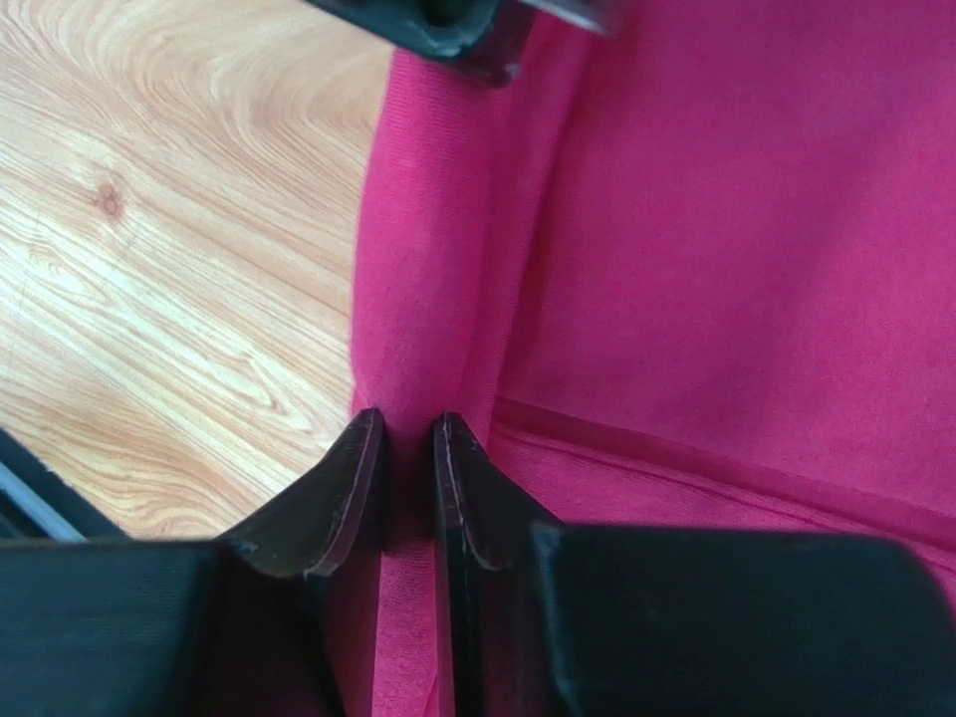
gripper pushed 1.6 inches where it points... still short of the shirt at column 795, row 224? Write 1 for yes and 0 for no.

0

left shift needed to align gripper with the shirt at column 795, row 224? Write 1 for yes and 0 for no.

0

